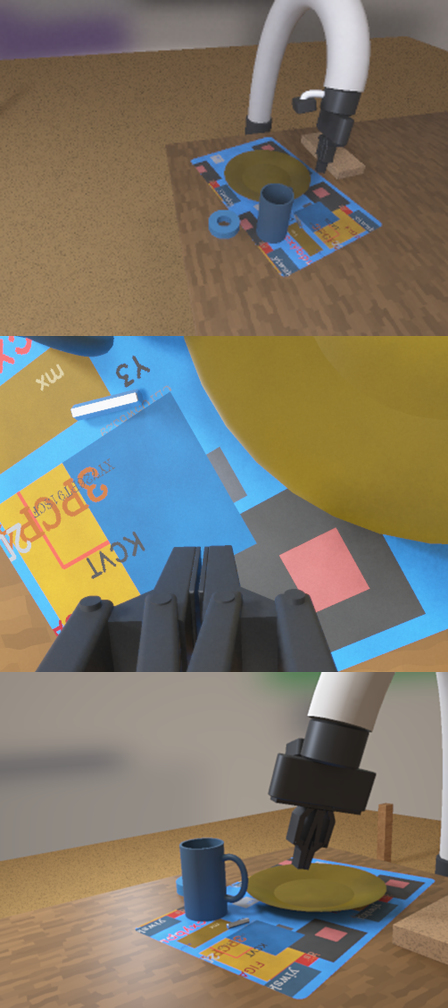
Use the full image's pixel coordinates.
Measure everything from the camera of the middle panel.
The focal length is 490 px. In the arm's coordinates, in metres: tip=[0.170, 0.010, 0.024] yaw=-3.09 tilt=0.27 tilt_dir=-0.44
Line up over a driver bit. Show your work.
Driver bit: at (107, 405)
Going straight down, the gripper lands at: (260, 509)
Gap right in the image ≈ -0.070 m
Gap up in the image ≈ 0.050 m
Image right, in the arm's axes = (cos(yaw), sin(yaw)) = (cos(-3.09), sin(-3.09)) = (-0.999, -0.052)
Image up, in the arm's axes = (-sin(yaw), cos(yaw)) = (0.052, -0.999)
Move = gap right × image right + gap up × image up = -0.070 × (-0.999, -0.052) + 0.050 × (0.052, -0.999) = (0.073, -0.046) m
New position = tip + move = (0.170, 0.010) + (0.073, -0.046) = (0.243, -0.036) m
Length of the move = √(0.073² + (-0.046)²) = 0.086 m
Lined up before moving (within 0.02 m)? 0.086 ≥ 0.02, so no
